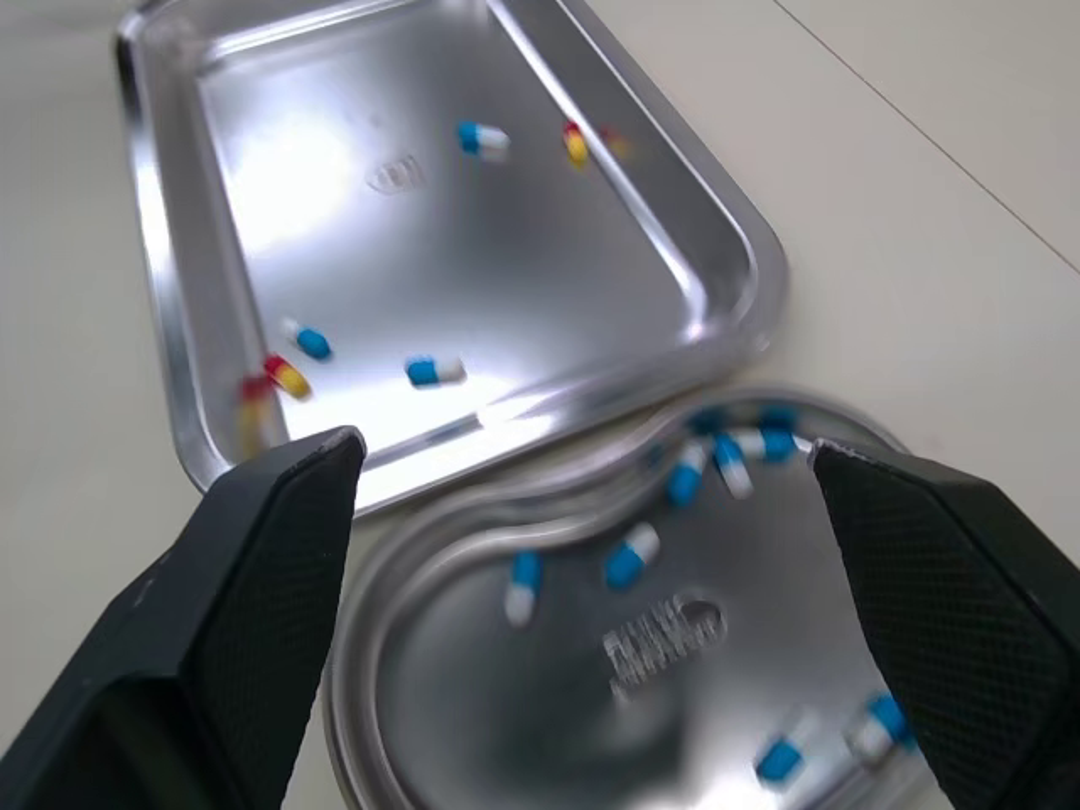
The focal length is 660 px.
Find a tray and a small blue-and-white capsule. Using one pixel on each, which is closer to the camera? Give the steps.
Tray: pixel (309, 189), depth ≈ 28.7 cm
Small blue-and-white capsule: pixel (638, 549), depth ≈ 19.9 cm
Depths: 19.9 < 28.7
Closer: small blue-and-white capsule
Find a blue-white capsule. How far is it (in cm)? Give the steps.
Location: (426, 372)
Edge pixels: (408, 373), (463, 368)
Span in the image = √((463 − 408)² + (373 − 368)²) = 55 px
Physical span ≈ 2.0 cm
Distance = focal length × physical span / span in the image = 660 × 2.0 / 55 = 24.0 cm
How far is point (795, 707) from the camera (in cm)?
18.2
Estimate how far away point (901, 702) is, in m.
0.080
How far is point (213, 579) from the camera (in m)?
0.060
